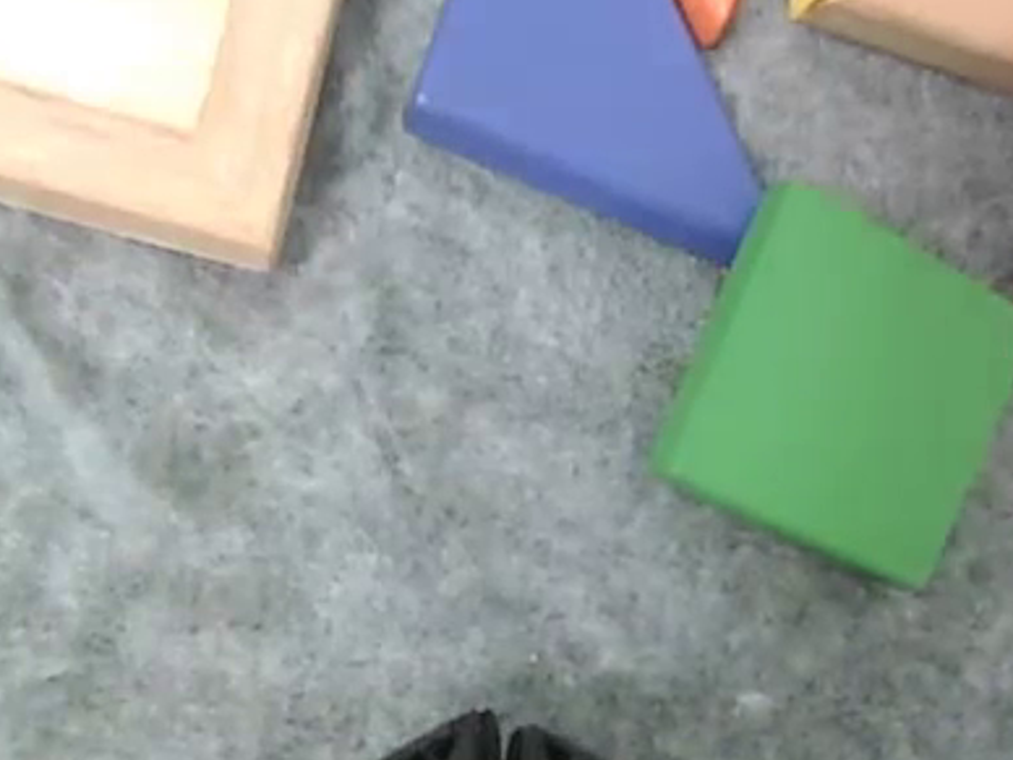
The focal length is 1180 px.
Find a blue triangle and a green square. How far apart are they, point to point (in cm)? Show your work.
Blue triangle: at (565, 82), depth ≈ 13.5 cm
Green square: at (844, 395), depth ≈ 12.9 cm
Difference across the image ≈ 4.7 cm
Depth difference = 13.5 − 12.9 = 0.6 cm
Straight-line distance = √(difference across the image² + depth difference²) = √(4.7² + 0.6²) = 4.7 cm
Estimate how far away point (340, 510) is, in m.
0.133
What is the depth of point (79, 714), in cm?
12.7
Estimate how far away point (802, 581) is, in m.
0.143
